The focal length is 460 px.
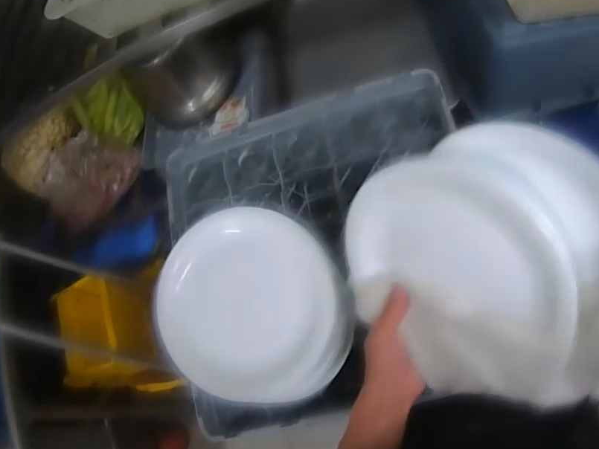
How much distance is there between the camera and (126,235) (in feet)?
3.854

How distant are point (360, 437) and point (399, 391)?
0.214ft

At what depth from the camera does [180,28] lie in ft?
1.925

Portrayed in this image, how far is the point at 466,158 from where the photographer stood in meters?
0.336

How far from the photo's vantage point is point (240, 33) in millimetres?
1016

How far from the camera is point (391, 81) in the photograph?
2.381 ft

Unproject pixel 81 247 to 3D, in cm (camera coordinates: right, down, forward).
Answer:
(-59.3, 6.0, 113.8)

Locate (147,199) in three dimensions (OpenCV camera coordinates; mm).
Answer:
(-385, -59, 1114)

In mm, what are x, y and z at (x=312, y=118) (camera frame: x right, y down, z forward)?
(17, -175, 759)

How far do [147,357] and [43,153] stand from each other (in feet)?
1.842

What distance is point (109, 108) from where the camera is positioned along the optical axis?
105.3cm

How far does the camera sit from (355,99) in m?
0.738

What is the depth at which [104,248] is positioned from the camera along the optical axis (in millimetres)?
1174

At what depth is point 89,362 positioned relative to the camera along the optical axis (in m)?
1.012
